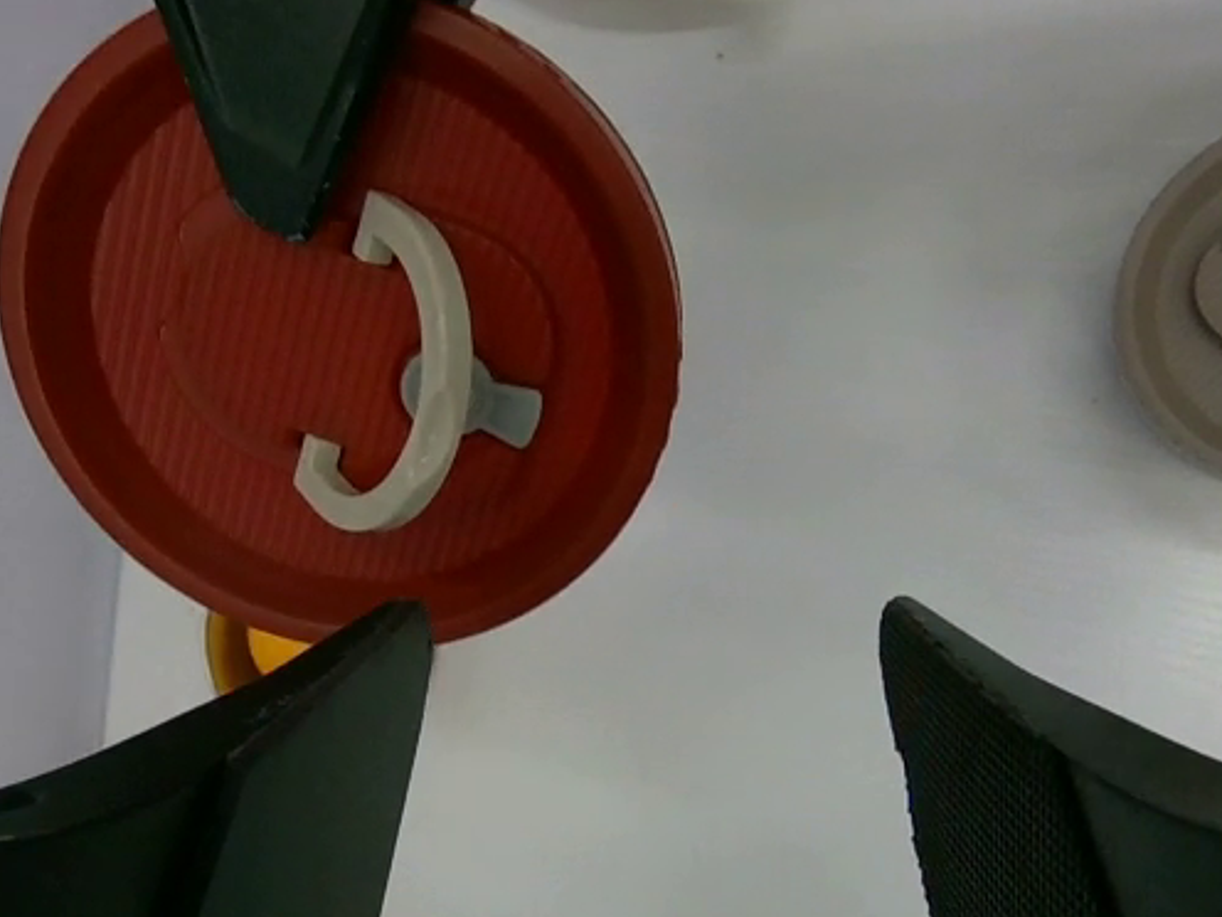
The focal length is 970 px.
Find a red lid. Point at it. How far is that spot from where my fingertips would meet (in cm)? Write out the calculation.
Where the fingertips would meet: at (646, 623), depth ~ 14.9 cm
Red lid: at (176, 338), depth ~ 16.2 cm
Forward = object depth - fingertip depth = 16.2 - 14.9 = 1.3 cm
Right of the fingertips ~ -8.0 cm
Down from the fingertips ~ -4.6 cm
Straight-line distance = sqrt(forward**2 + right**2 + down**2) = sqrt(1.3**2 + (-8.0)**2 + (-4.6)**2) = 9.3 cm
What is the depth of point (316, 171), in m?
0.141
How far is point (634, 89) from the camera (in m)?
0.448
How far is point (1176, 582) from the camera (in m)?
0.347
